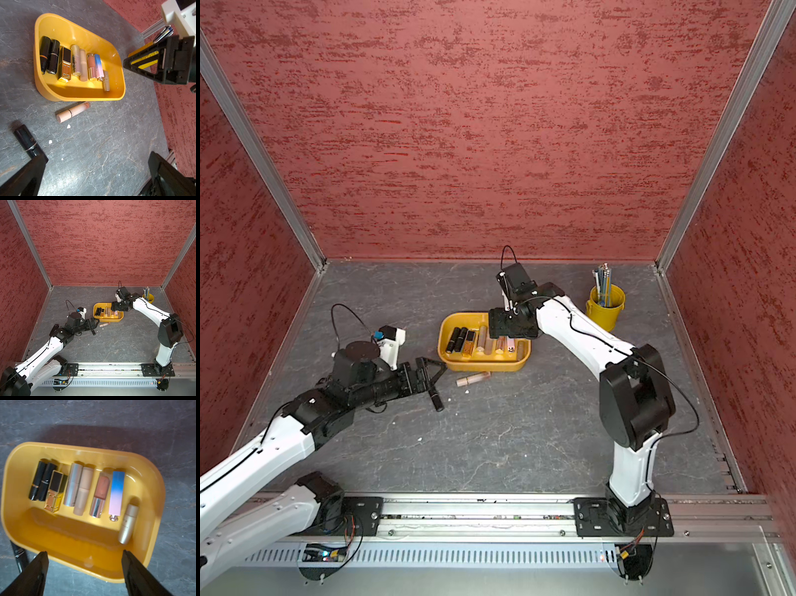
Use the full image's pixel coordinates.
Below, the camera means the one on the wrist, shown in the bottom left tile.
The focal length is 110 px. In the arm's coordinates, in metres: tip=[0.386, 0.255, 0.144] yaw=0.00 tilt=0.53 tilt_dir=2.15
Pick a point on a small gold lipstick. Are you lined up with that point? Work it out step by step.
Small gold lipstick: at (127, 524)
Going straight down, the gripper lands at: (104, 521)
Gap right in the picture: about 0.041 m
Gap up in the picture: about 0.004 m
Picture right, in the arm's axes = (cos(yaw), sin(yaw)) = (cos(0.00), sin(0.00)) = (1.000, 0.000)
Picture up, in the arm's axes = (-sin(yaw), cos(yaw)) = (0.000, 1.000)
Move = gap right * picture right + gap up * picture up = 0.041 * (1.000, 0.000) + 0.004 * (0.000, 1.000) = (0.041, 0.004) m
Target = tip + move = (0.386, 0.255) + (0.041, 0.004) = (0.427, 0.259) m
Length of the move = sqrt(0.041^2 + 0.004^2) = 0.041 m
Lined up (within 0.02 m)? 0.041 >= 0.02, so no
